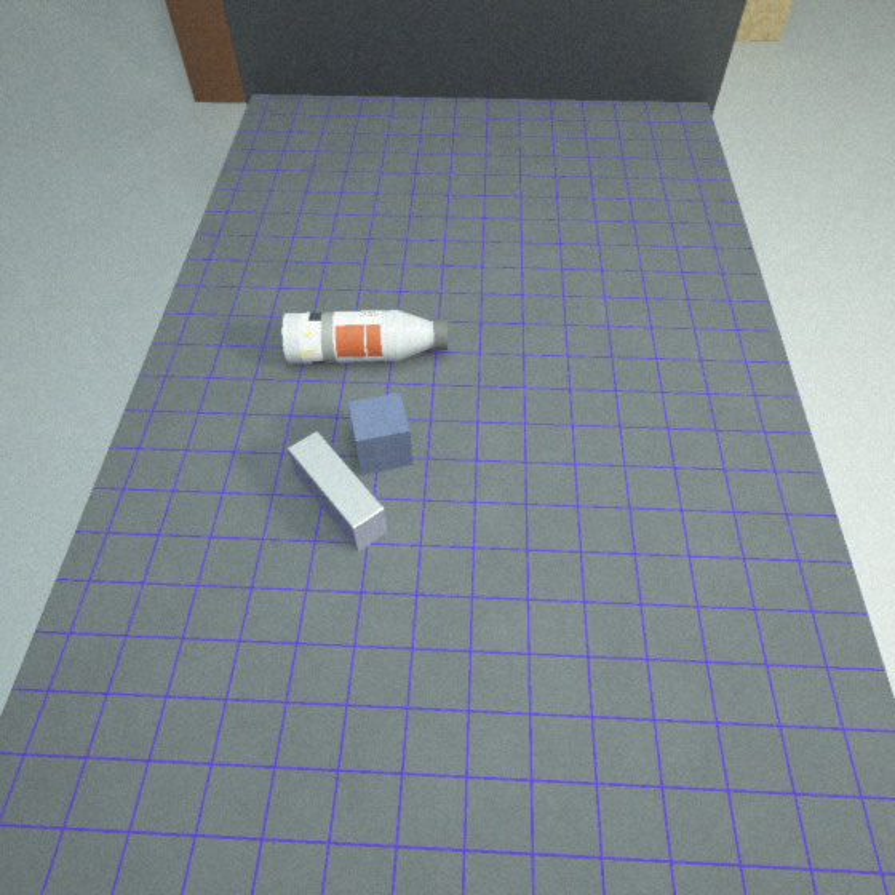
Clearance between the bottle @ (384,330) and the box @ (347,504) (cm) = 10.0
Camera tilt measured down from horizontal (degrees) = 54
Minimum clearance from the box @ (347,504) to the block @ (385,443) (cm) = 1.5
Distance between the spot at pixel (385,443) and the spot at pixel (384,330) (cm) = 12.8
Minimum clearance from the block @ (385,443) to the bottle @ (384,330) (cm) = 7.0
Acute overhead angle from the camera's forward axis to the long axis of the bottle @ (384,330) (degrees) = 89
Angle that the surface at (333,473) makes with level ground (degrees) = 0
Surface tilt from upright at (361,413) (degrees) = 90
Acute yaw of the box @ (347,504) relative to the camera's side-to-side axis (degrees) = 51
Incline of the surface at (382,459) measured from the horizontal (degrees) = 90
